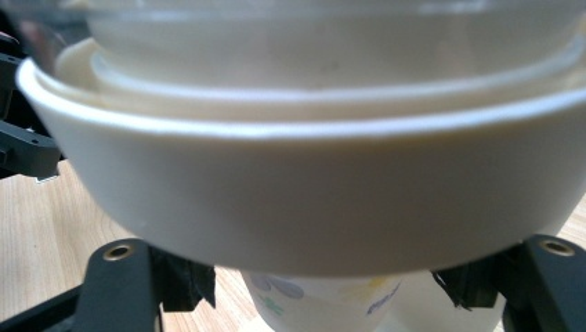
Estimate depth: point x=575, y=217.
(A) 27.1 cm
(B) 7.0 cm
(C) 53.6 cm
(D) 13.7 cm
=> (A) 27.1 cm
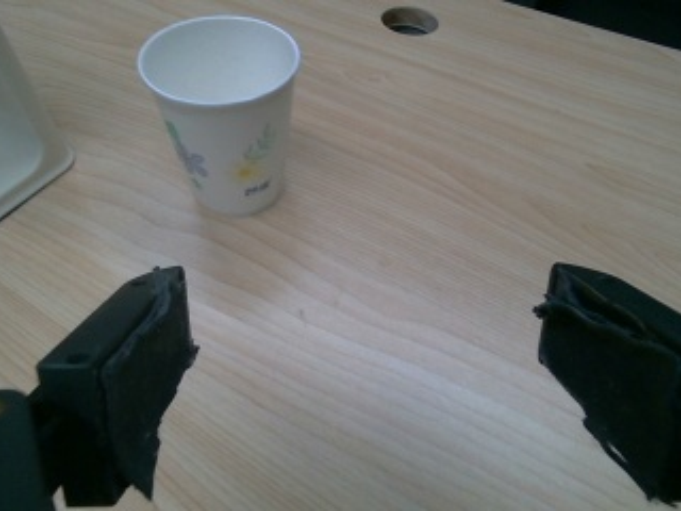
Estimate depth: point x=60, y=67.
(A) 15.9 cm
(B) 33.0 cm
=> (B) 33.0 cm
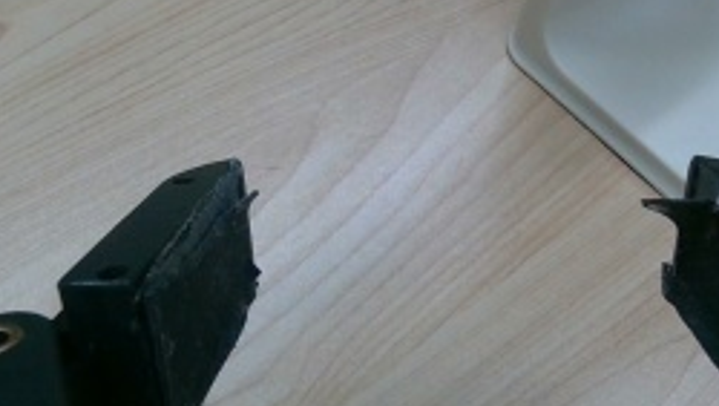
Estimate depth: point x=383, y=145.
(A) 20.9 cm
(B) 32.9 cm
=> (A) 20.9 cm
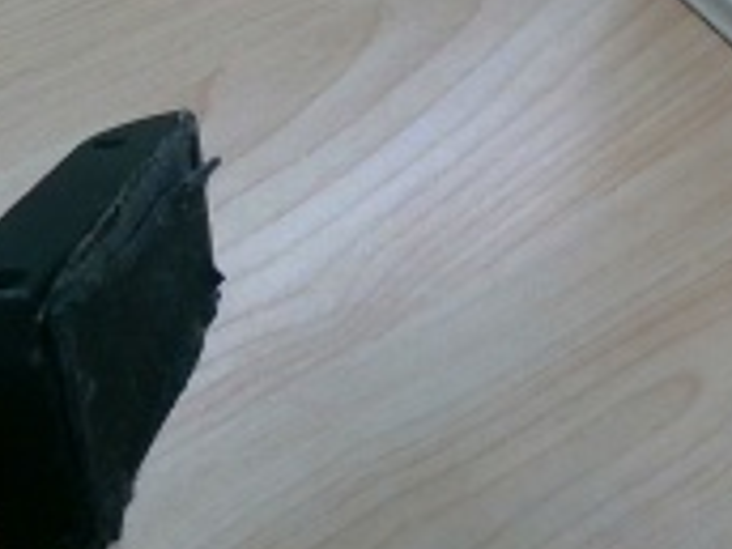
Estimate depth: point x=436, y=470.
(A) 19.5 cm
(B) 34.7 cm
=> (A) 19.5 cm
